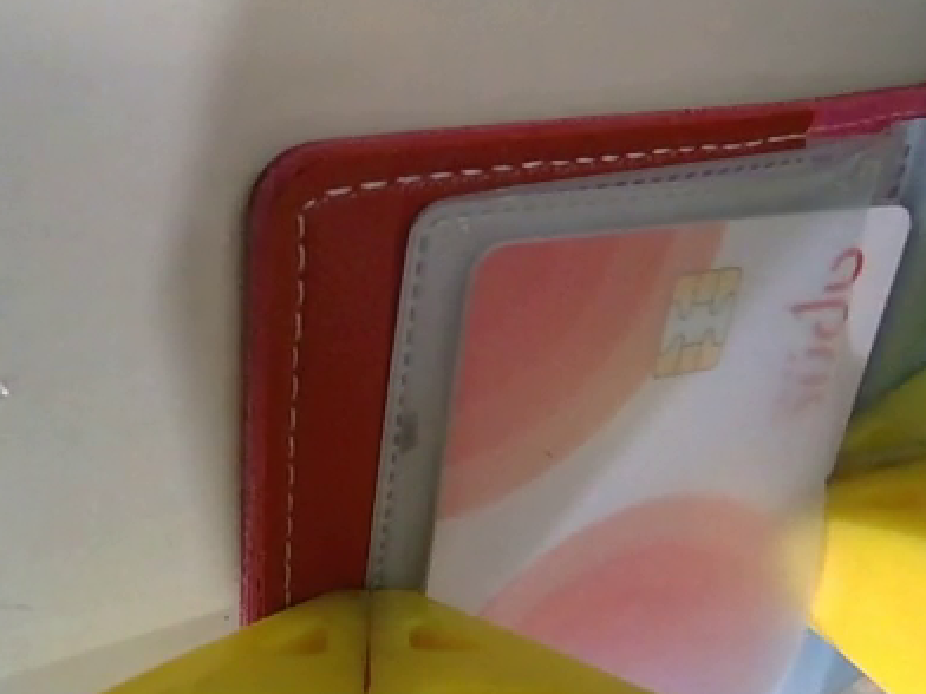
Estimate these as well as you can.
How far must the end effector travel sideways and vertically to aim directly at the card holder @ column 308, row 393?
0.005 m left, then 0.032 m up
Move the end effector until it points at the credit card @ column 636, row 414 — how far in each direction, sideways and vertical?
0.027 m right, then 0.021 m up
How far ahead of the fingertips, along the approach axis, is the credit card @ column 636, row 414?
0.010 m
